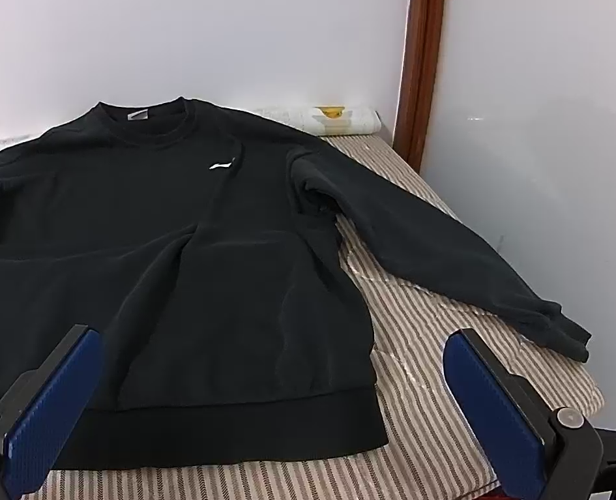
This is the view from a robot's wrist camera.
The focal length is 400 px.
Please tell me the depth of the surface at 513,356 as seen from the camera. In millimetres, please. approx. 386 mm
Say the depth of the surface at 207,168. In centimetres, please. approx. 63.2 cm
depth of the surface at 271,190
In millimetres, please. approx. 594 mm
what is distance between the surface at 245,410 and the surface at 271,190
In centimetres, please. approx. 35.4 cm
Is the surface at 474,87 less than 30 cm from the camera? no
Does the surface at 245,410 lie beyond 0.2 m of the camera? yes
